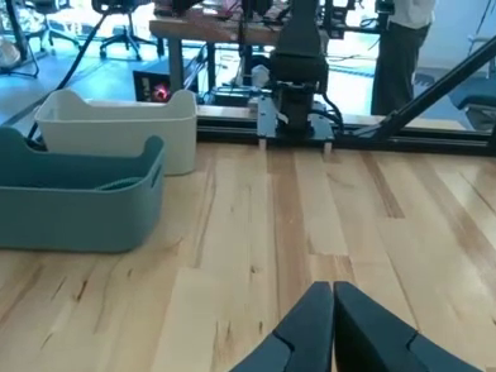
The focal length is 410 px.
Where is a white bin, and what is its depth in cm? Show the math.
Position in the image: (95, 128)
Endpoints: (42, 132), (195, 132)
Span in the image = 195 - 42 = 153 px
Real span ≈ 18.0 cm
Depth = focal length · real span / span in the image = 410 · 18.0 / 153 = 48.2 cm
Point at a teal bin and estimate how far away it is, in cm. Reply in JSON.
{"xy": [33, 200], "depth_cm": 36.4}
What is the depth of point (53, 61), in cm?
403.5
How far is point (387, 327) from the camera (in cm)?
7.7
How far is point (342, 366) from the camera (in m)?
0.091
